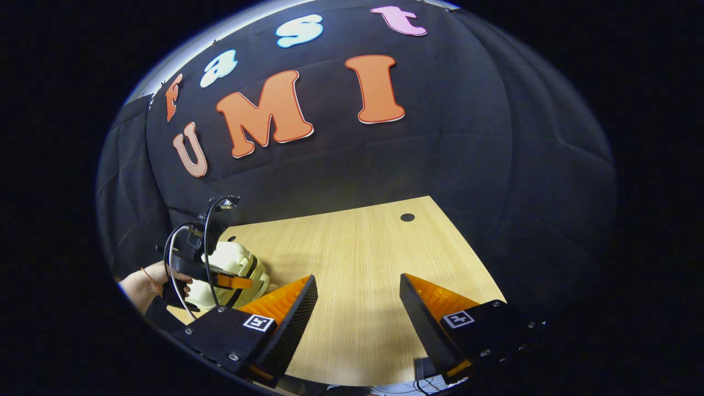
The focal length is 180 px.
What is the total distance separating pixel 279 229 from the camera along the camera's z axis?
735mm

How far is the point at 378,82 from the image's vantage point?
0.436 metres

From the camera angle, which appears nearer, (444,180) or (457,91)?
(457,91)

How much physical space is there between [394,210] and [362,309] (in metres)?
0.464

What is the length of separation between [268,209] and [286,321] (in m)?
0.772

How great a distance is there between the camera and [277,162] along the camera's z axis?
0.613m

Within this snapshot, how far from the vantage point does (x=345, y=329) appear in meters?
0.287

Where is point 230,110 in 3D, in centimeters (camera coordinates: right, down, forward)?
(-45.4, -39.5, 44.9)

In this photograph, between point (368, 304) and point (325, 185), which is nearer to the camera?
point (368, 304)

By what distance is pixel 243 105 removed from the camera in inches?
17.57

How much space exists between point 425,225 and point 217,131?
2.957 feet

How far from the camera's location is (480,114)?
0.461 metres

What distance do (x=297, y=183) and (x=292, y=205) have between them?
0.138 meters

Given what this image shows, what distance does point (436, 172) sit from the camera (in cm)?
66.0

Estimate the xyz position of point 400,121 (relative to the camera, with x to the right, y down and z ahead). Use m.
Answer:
(0.161, -0.319, 0.527)

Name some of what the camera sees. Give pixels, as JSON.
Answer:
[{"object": "suitcase", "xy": [234, 264]}]

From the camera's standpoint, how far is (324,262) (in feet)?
1.668
